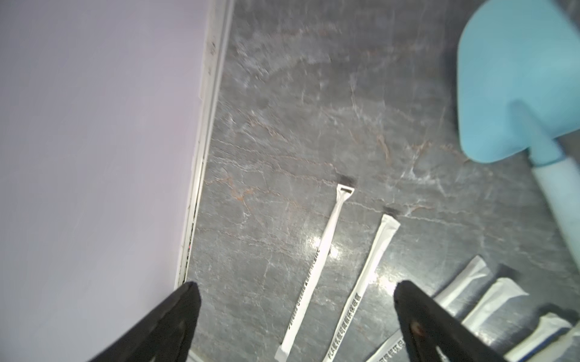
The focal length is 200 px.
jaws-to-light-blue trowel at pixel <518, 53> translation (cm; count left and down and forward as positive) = (-13.8, -9.6, 8.1)
